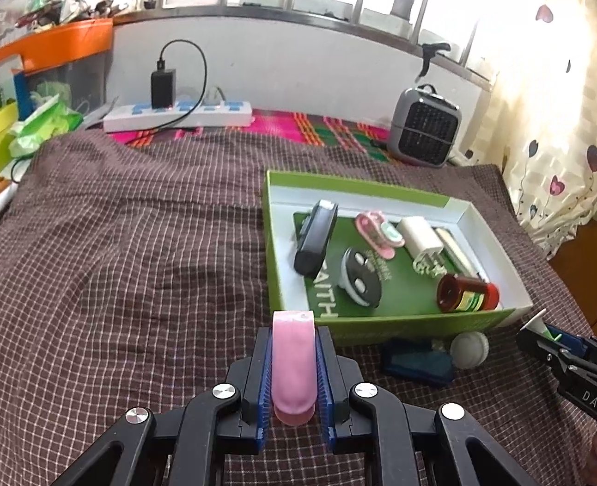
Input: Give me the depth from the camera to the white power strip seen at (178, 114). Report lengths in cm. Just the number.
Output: 39.0
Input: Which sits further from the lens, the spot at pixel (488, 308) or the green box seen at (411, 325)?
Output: spot at pixel (488, 308)
